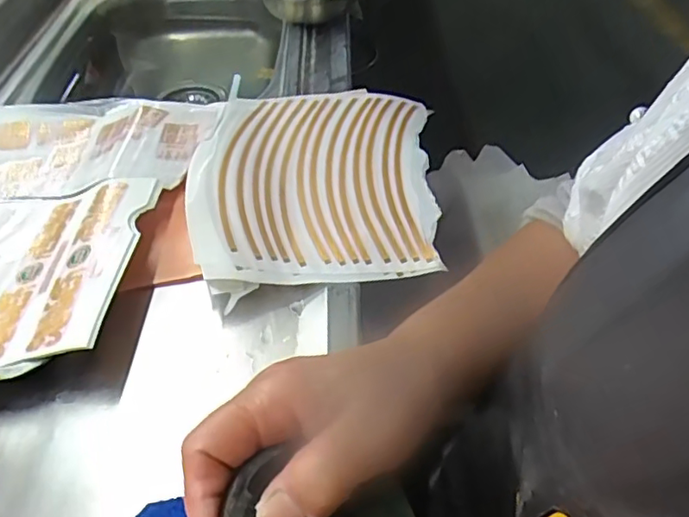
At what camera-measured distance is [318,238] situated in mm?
455

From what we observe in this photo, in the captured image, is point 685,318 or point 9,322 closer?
point 685,318

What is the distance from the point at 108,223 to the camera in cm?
44.9

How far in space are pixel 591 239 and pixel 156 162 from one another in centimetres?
37.2

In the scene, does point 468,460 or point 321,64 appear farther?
point 321,64

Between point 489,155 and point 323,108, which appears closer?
point 323,108

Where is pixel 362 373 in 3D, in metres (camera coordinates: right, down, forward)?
(0.007, 0.044, 0.221)

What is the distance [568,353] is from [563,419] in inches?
1.14

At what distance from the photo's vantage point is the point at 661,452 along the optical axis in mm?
165

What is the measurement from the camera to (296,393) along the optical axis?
8.39 inches

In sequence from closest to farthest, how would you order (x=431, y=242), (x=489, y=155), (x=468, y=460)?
(x=468, y=460) < (x=431, y=242) < (x=489, y=155)

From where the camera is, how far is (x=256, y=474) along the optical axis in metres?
0.206

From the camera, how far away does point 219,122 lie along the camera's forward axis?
56.3cm

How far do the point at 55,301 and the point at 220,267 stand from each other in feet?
0.388

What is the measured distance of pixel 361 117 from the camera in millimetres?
564

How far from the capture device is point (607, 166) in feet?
0.967

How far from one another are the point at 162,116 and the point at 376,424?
46.1cm

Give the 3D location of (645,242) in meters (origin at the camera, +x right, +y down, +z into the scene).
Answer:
(0.113, -0.006, 0.219)

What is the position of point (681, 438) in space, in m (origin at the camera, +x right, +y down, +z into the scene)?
(0.093, 0.050, 0.161)

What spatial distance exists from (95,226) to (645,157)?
383 millimetres

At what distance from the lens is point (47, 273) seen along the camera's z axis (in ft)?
1.424

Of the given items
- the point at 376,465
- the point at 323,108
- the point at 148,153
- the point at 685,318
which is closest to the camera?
the point at 685,318

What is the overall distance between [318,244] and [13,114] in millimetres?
398
